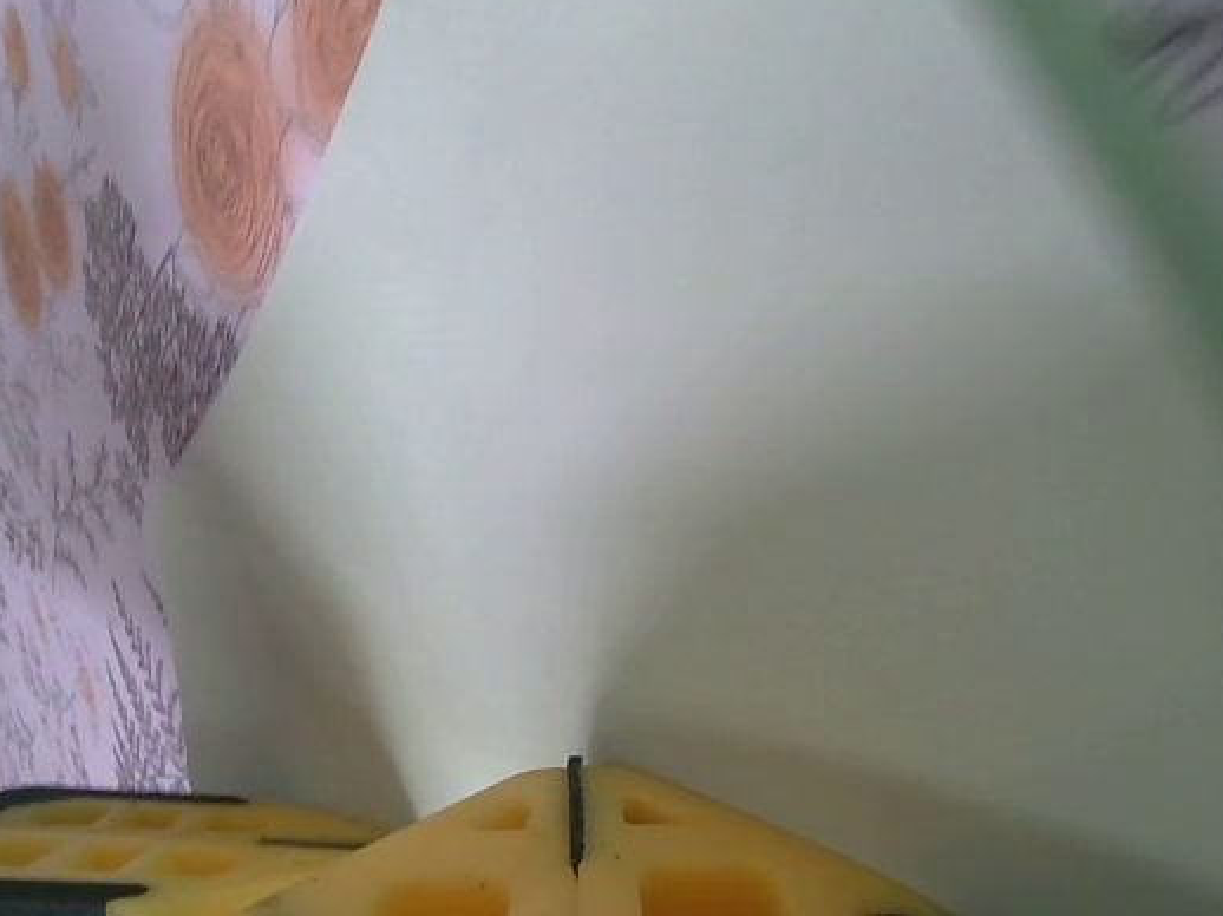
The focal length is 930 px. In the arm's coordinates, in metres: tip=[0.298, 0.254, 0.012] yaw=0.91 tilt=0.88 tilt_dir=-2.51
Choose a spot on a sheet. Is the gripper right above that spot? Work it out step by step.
Sheet: pixel (751, 369)
Going straight down, the gripper lands at: (604, 799)
Offset right in the picture ≈ 0.019 m
Offset up in the picture ≈ 0.046 m
Picture right, in the arm's axes = (cos(yaw), sin(yaw)) = (cos(0.91), sin(0.91)) = (0.614, 0.790)
Picture up, in the arm's axes = (-sin(yaw), cos(yaw)) = (-0.790, 0.614)
Move = offset right × picture right + offset up × picture up = 0.019 × (0.614, 0.790) + 0.046 × (-0.790, 0.614) = (-0.025, 0.043) m
Target = tip + move = (0.298, 0.254) + (-0.025, 0.043) = (0.273, 0.297) m
Length of the move = √((-0.025)² + 0.043²) = 0.050 m
Lined up (within 0.02 m)? 0.050 ≥ 0.02, so no
